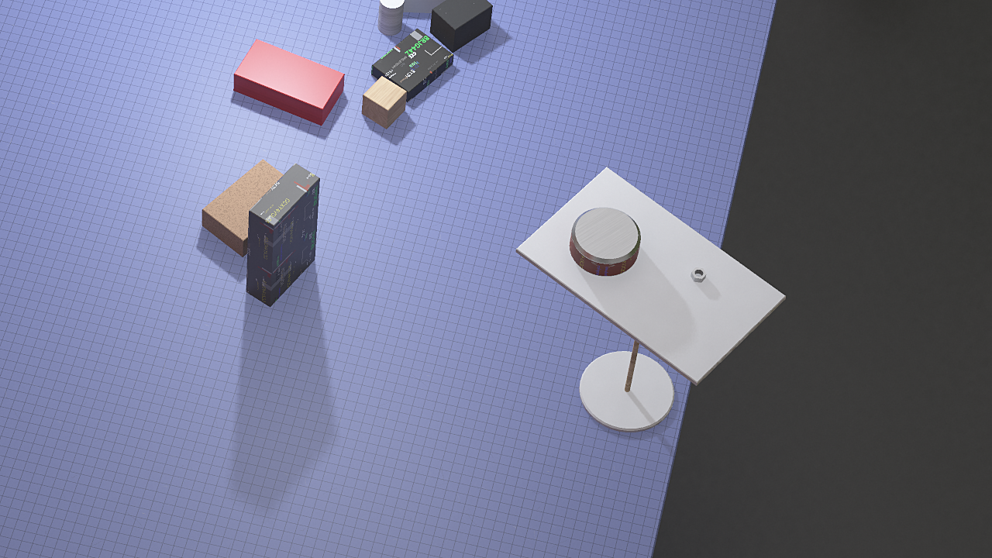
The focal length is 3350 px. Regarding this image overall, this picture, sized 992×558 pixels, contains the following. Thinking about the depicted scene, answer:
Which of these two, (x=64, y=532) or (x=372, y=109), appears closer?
(x=64, y=532)

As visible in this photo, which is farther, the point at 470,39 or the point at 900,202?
the point at 900,202

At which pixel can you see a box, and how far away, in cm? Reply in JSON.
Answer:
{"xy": [460, 22], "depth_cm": 457.5}

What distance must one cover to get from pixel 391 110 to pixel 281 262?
0.326 metres

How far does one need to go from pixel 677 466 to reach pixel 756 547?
0.597 ft

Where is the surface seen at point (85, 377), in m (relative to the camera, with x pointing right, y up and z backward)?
(-0.521, -0.126, -4.252)

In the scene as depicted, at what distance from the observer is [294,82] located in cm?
450.8

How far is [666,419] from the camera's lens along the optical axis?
428.6 centimetres

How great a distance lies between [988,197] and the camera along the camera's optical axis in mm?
5565

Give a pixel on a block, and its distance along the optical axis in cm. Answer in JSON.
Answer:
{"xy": [384, 102], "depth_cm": 449.4}

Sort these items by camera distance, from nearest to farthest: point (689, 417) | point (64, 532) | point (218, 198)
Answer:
1. point (64, 532)
2. point (218, 198)
3. point (689, 417)

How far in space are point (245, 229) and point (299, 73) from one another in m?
0.272

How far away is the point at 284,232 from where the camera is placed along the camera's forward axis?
423.6 centimetres

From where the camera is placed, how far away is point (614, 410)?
4.278m

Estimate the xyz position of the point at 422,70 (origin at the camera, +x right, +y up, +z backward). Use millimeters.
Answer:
(-100, 283, -4556)

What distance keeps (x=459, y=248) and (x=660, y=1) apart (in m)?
0.525

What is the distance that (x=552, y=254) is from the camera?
4.090 metres

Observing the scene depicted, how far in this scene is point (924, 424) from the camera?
5.290 meters

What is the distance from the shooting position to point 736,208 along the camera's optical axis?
5.508m
